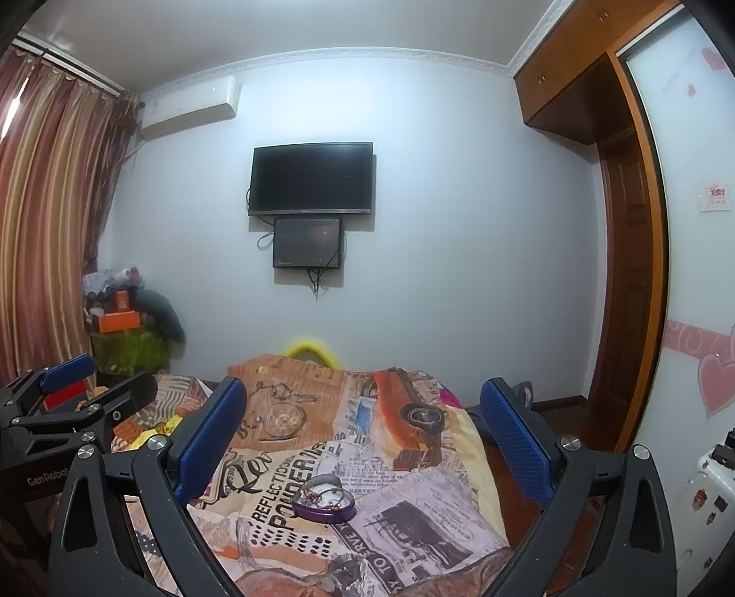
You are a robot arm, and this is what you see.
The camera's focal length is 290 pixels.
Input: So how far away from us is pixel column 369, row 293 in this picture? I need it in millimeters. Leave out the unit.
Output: 1658
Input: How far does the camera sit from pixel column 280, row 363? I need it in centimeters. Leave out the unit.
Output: 99.3
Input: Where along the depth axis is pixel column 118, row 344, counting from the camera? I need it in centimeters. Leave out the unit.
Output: 121.7
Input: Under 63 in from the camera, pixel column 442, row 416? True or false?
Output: True
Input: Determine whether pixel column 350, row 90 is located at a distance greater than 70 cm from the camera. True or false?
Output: True
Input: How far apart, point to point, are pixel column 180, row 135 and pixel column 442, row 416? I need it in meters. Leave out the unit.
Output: 2.338
